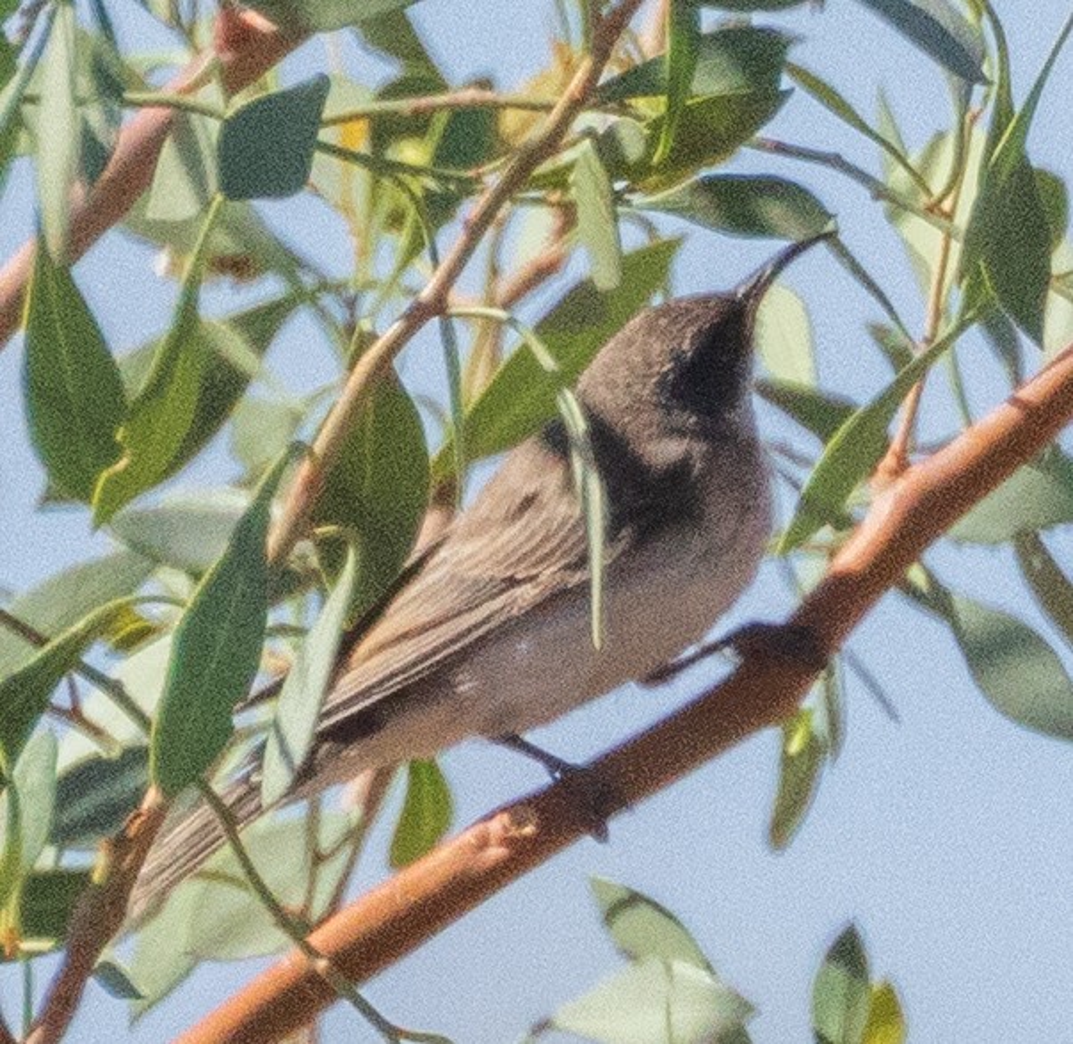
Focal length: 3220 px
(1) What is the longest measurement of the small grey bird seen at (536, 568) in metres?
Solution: approximately 0.130 meters
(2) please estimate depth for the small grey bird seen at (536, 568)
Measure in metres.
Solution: approximately 0.433 meters
